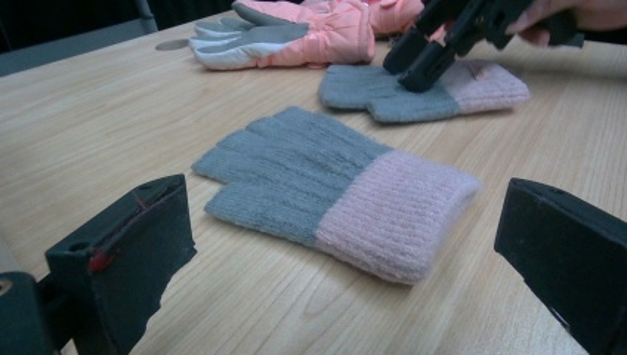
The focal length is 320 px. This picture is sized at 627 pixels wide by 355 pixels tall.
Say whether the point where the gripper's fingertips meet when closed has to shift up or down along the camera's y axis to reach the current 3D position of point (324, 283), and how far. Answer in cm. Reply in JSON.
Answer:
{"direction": "down", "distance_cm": 4.0}

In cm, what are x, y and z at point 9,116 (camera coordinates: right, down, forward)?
(-28.1, -5.7, 29.5)

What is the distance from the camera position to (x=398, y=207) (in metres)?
0.150

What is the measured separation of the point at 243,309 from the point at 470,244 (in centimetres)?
11.0

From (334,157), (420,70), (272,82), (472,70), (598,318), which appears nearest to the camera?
(598,318)

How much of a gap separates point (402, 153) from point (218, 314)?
0.423 ft

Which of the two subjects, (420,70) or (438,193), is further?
(420,70)

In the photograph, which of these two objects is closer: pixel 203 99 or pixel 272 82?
pixel 203 99

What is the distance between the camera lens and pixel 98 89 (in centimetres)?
33.2

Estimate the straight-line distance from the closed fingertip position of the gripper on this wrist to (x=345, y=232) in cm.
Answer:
3.9

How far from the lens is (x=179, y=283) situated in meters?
0.147

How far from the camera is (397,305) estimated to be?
0.133 m

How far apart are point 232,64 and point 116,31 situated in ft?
4.798

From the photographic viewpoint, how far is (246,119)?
10.34 inches

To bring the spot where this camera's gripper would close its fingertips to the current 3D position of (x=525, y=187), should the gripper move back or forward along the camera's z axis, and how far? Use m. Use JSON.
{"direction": "back", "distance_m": 0.033}

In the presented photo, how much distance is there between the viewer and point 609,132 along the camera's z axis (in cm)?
22.0

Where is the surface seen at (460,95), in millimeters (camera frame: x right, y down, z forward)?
(112, -63, 244)

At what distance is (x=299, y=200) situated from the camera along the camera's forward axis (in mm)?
168

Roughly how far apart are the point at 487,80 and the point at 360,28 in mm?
126

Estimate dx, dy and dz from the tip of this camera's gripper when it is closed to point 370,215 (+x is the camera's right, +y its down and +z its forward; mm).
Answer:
(17, 10, 37)

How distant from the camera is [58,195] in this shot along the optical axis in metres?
0.200

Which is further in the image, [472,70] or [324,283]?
[472,70]

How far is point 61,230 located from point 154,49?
325mm

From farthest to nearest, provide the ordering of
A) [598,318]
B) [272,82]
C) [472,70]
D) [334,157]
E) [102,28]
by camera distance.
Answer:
1. [102,28]
2. [272,82]
3. [472,70]
4. [334,157]
5. [598,318]

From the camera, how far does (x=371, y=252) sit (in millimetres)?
138

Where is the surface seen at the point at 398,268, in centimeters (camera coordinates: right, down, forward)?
(3.5, 3.7, 13.2)

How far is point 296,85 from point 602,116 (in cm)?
24.6
